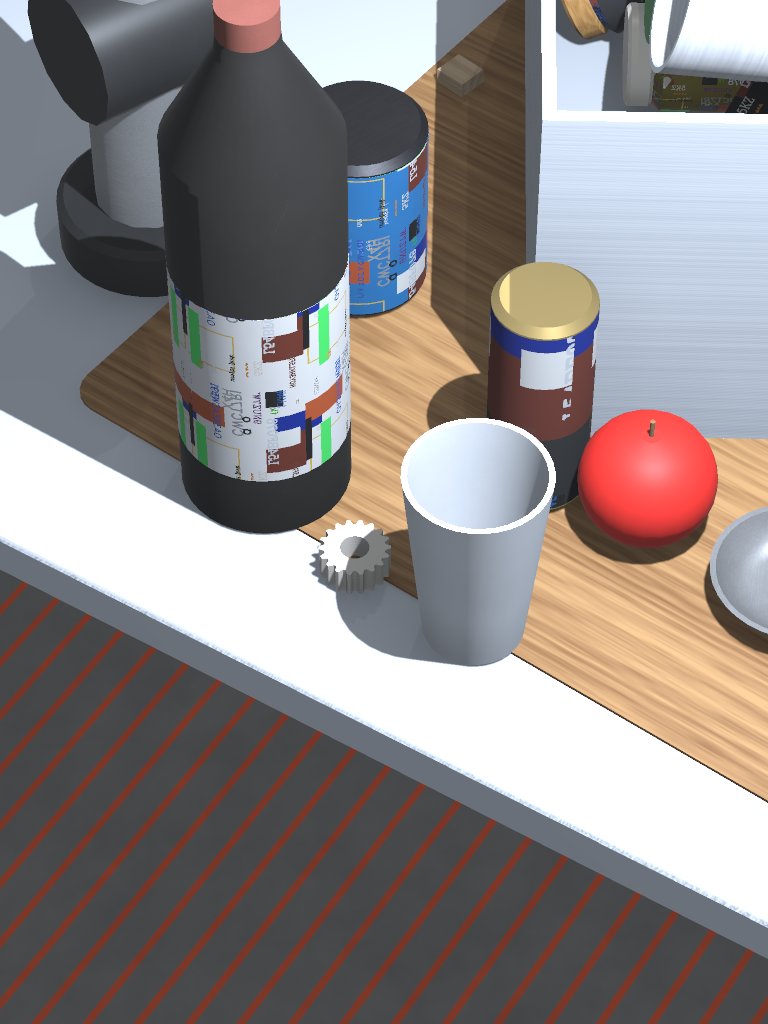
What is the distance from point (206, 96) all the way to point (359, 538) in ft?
0.880

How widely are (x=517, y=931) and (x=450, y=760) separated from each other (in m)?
1.056

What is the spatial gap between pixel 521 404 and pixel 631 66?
299 millimetres

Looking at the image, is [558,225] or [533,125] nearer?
[558,225]

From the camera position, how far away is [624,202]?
1.536 metres

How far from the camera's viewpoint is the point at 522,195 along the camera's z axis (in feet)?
5.847

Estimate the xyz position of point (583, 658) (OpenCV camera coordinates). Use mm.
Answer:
(98, 72, 1566)

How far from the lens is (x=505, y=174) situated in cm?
179.3

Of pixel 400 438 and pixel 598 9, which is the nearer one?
pixel 400 438

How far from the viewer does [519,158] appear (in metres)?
1.802

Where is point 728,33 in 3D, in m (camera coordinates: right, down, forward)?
(0.172, -0.240, 1.592)

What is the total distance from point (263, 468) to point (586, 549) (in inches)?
6.71

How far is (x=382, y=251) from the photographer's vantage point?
168.1 cm

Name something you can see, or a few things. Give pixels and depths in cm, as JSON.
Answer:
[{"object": "gear", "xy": [356, 568], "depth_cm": 158.4}, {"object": "block", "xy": [460, 75], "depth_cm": 183.0}]

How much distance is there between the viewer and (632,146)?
150.9 cm

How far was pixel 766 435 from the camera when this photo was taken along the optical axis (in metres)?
1.659

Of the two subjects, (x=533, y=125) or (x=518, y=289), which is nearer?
(x=518, y=289)

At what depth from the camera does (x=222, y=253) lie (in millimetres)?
1472
